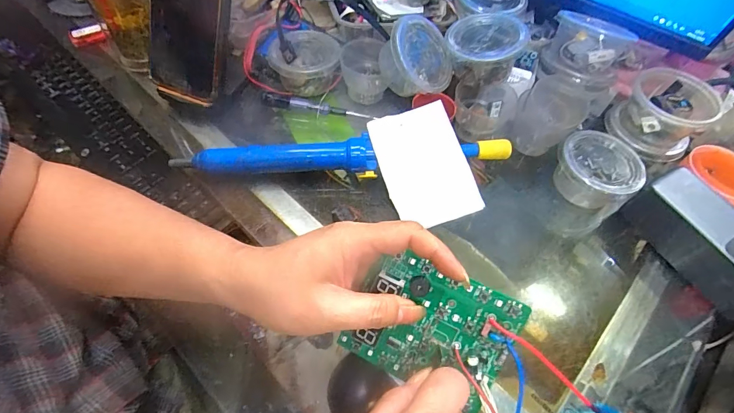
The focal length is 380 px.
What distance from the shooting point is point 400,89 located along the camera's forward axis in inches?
16.52

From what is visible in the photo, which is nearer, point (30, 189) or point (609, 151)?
point (30, 189)

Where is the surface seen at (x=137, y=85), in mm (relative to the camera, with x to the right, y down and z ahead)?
(-272, -143, 454)

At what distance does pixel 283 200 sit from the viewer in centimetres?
37.4

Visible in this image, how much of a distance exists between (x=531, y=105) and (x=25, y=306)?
503 millimetres

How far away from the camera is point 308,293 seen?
9.59 inches

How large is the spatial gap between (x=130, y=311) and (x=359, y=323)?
0.343 metres

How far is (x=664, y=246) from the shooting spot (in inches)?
14.47

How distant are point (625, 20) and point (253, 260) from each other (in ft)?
1.464

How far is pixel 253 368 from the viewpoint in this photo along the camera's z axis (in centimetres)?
40.0

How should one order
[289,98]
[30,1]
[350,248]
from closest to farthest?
[350,248]
[289,98]
[30,1]

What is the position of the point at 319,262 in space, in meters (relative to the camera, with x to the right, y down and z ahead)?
(-0.031, 0.036, 0.249)

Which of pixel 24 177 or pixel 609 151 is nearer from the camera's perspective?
pixel 24 177

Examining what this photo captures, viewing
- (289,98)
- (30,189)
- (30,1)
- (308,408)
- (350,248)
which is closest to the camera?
(350,248)

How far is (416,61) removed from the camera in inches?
15.59

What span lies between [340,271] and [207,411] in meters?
0.358

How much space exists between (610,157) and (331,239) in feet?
0.987

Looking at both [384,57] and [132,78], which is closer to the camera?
[384,57]

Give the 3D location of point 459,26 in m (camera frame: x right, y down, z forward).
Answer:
(0.096, -0.186, 0.398)

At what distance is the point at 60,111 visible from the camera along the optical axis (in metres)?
0.567

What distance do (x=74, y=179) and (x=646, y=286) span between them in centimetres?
51.7

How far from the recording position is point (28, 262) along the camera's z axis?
12.11 inches

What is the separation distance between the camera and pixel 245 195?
14.63 inches
